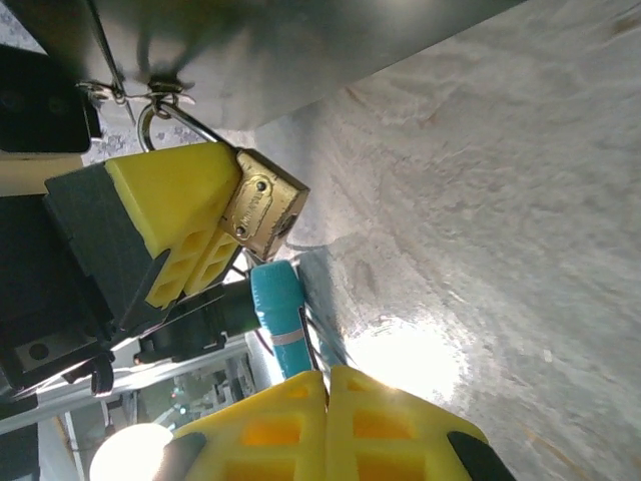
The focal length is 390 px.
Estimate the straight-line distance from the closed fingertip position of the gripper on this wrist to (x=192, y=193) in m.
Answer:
0.073

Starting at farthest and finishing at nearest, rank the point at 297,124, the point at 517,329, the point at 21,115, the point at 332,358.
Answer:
the point at 332,358 → the point at 297,124 → the point at 21,115 → the point at 517,329

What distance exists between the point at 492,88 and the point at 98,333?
16.2 centimetres

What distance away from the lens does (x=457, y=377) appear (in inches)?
6.72

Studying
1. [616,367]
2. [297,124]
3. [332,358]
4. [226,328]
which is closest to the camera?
[616,367]

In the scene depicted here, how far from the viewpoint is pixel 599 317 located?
0.105 meters

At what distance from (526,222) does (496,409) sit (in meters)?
0.079

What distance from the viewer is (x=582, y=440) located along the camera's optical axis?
0.389 feet

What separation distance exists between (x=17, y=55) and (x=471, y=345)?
216mm

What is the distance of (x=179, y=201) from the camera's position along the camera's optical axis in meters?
0.123

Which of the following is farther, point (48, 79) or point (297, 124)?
point (297, 124)

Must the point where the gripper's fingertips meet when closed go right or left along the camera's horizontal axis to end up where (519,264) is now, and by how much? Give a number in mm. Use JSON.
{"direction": "right", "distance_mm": 63}

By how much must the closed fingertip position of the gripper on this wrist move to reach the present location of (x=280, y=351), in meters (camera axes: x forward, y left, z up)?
(0.248, 0.037, -0.061)

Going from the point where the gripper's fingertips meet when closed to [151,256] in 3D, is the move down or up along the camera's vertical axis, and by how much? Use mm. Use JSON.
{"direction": "up", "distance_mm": 31}

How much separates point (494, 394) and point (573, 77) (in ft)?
0.375

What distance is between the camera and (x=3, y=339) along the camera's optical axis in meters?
0.129

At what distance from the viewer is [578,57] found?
0.094 m

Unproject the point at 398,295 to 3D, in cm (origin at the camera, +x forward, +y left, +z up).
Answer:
(20.2, -3.9, -2.8)

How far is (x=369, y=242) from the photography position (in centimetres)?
21.9

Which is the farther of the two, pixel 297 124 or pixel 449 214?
pixel 297 124

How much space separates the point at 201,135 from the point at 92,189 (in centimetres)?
4.1

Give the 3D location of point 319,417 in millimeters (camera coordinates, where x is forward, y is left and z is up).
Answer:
(68, 0, -31)

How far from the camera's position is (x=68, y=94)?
0.174 m

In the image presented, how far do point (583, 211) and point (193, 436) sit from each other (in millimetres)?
105

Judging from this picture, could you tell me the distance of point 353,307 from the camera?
0.858ft

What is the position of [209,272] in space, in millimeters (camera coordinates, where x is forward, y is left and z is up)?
(163, 47, -13)
